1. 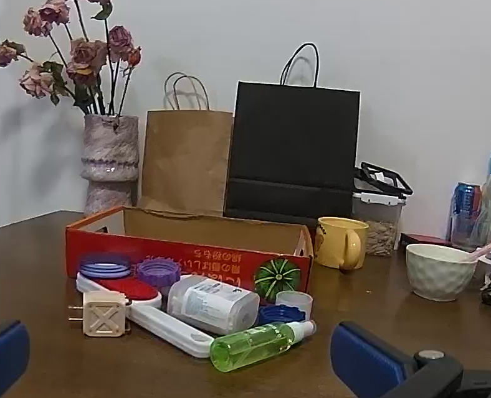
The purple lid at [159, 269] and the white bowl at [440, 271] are 0.41 m apart.
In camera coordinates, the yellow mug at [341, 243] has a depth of 0.80 m.
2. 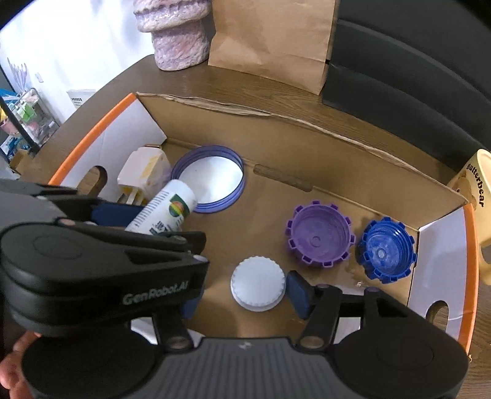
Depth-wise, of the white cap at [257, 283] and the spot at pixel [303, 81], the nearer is the white cap at [257, 283].
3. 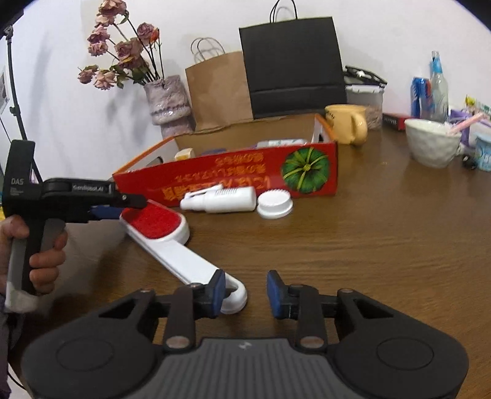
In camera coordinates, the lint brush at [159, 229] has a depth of 0.23 m.
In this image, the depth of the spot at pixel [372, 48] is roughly 0.46 m.
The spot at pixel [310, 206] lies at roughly 0.27 m from the camera.
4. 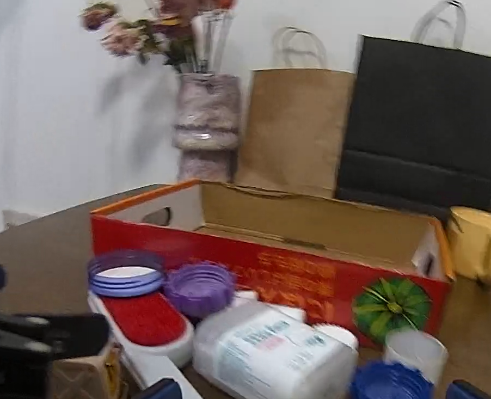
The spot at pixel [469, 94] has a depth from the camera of 0.55 m.
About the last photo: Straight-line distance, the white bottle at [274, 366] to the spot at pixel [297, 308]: 0.11 m.
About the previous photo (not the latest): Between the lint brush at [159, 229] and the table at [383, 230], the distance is 0.23 m.
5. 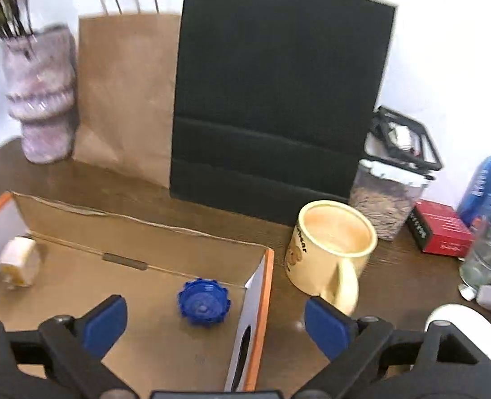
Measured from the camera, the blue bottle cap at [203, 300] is 0.33 m away.
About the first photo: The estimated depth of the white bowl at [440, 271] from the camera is 0.64 m.
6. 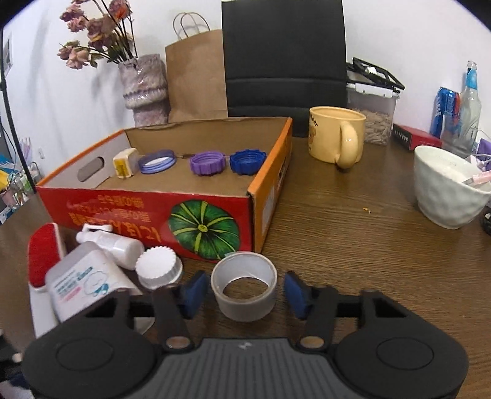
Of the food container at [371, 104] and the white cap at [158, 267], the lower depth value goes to the white cap.
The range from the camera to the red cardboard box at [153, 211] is 0.17 m.
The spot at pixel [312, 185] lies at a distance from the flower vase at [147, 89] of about 0.52 m.
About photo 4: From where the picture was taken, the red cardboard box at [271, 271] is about 0.32 m away.
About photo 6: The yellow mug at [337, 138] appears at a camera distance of 0.31 m.
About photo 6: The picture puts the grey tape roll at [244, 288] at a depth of 0.17 m.
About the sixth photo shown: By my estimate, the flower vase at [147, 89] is 0.51 m from the camera.
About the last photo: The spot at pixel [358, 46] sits 0.37 m from the camera.
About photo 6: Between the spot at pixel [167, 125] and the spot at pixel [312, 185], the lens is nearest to the spot at pixel [312, 185].
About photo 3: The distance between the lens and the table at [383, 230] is 0.20 m.
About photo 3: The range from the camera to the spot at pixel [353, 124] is 0.40 m.
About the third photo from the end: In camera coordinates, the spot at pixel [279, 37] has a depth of 0.79 m.
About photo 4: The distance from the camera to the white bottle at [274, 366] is 0.21 m.
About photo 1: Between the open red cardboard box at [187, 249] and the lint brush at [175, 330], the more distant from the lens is the open red cardboard box.
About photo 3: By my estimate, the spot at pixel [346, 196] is 0.27 m from the camera.
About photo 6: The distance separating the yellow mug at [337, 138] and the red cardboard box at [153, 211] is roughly 0.28 m.
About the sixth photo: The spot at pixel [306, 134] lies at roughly 0.44 m from the camera.
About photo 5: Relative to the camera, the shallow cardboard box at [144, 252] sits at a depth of 0.37 m.
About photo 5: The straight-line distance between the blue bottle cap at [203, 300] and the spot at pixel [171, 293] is 0.05 m.
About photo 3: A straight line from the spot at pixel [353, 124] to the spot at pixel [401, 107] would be 0.35 m long.
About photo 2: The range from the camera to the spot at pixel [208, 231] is 0.20 m.
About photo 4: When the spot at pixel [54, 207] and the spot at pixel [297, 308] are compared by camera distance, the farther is the spot at pixel [54, 207].
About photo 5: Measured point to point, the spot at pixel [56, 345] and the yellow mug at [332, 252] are 0.30 m apart.
